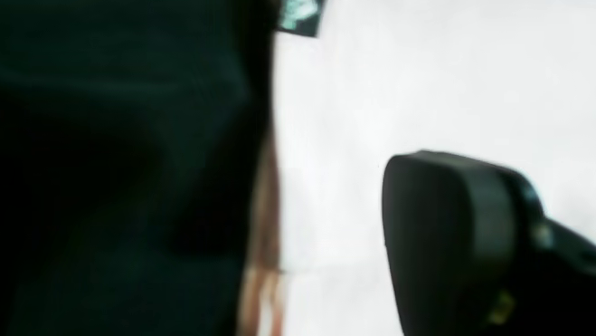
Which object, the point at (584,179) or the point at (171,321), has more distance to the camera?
The point at (584,179), by depth.
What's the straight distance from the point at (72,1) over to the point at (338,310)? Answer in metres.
That's roughly 0.134 m.
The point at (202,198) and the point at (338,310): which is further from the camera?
The point at (338,310) sits farther back.
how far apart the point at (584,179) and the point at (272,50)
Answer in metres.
0.153 m or so.
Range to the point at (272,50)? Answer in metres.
0.158 m.
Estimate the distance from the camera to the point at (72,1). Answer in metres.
It's 0.129 m away.
